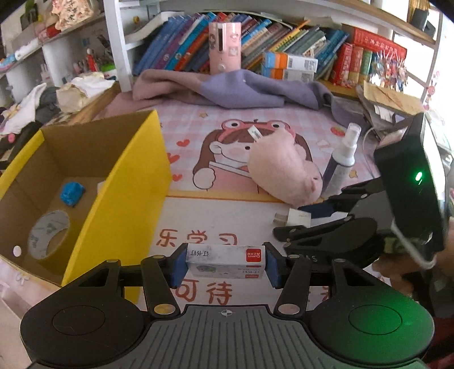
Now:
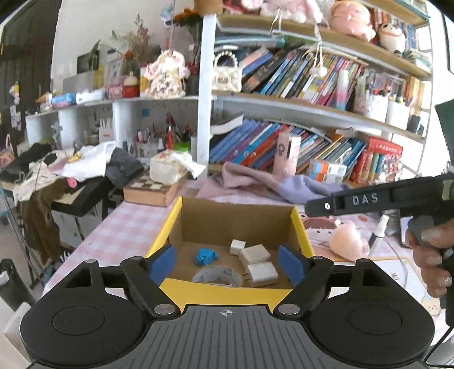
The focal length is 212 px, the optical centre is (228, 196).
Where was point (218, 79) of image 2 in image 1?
out of view
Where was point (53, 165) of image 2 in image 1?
[1, 127]
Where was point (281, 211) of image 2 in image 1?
[135, 120]
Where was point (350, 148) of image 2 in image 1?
[324, 38]
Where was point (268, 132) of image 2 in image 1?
[201, 25]
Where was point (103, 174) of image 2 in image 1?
[33, 119]
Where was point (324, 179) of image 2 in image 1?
[284, 76]
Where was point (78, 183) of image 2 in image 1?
[16, 136]
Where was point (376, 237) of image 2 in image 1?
[338, 165]
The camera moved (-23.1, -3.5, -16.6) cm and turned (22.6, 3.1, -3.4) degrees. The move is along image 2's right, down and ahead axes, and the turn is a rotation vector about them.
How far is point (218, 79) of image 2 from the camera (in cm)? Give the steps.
Match in image 1: out of view, so can't triangulate
Depth by eye ≈ 62.9 cm
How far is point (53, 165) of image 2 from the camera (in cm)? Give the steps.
Match in image 1: (1, 127)
Lens distortion: too large to triangulate
Depth by eye ≈ 62.7 cm
